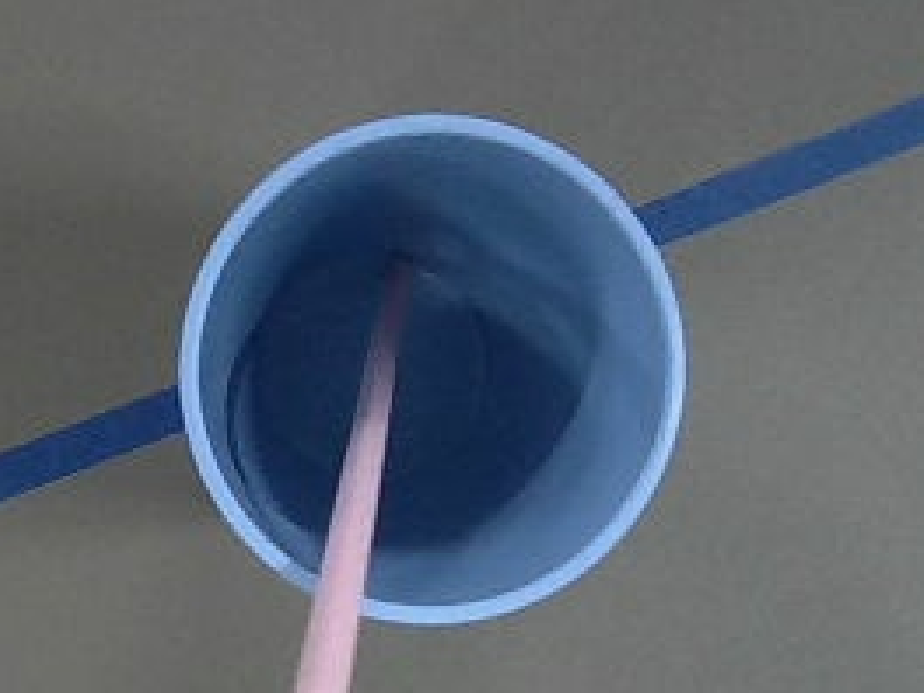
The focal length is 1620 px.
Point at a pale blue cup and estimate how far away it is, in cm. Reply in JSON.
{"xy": [544, 365], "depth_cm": 31.9}
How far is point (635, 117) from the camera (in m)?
0.35
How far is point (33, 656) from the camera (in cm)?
35.9
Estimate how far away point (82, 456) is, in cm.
35.6
